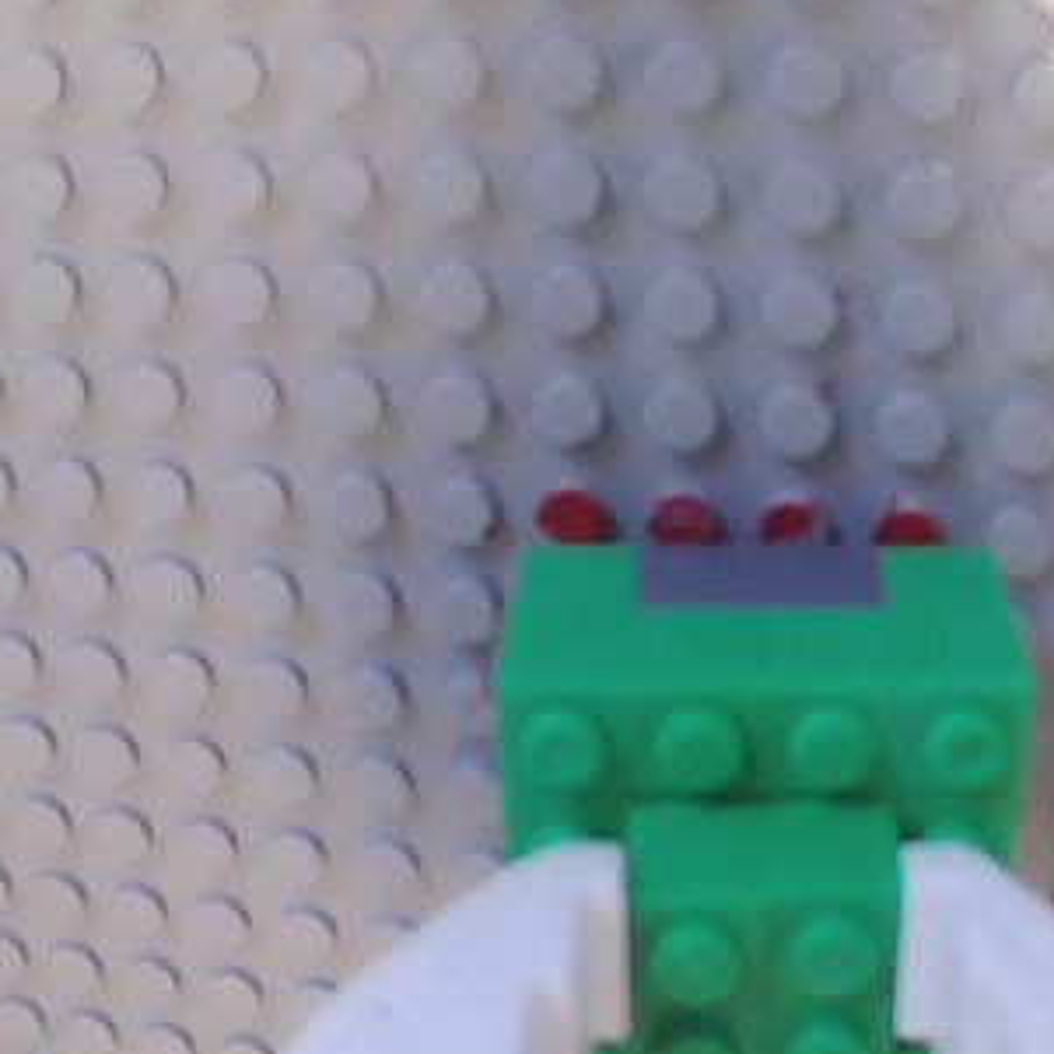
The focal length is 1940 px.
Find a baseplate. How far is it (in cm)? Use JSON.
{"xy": [201, 180], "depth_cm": 13.5}
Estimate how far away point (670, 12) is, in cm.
12.6
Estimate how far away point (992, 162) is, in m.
0.128
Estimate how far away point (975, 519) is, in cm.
13.9
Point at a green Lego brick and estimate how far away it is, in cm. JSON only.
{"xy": [768, 915], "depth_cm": 11.2}
